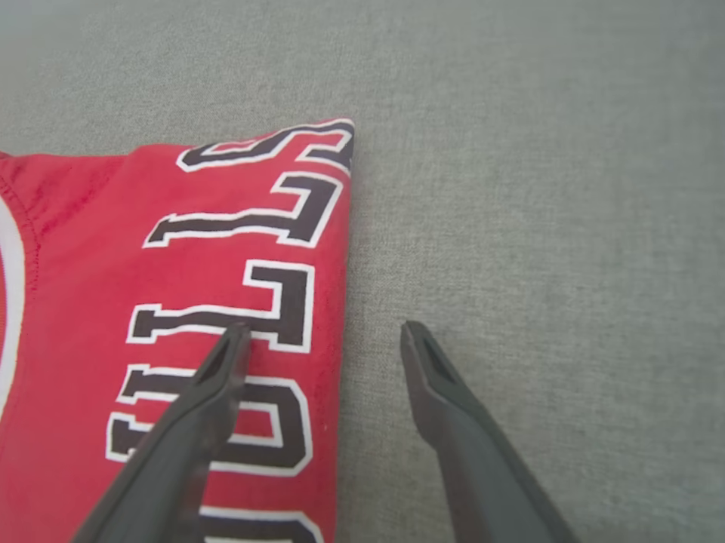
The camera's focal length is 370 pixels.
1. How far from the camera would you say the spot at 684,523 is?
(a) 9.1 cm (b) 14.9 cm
(a)
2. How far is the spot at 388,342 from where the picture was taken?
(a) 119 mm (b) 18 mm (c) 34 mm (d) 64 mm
(a)
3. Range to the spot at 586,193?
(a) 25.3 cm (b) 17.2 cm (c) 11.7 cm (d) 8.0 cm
(c)
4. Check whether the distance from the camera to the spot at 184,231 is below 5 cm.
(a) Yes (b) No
(b)
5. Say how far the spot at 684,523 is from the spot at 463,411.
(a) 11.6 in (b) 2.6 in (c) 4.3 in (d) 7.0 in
(b)
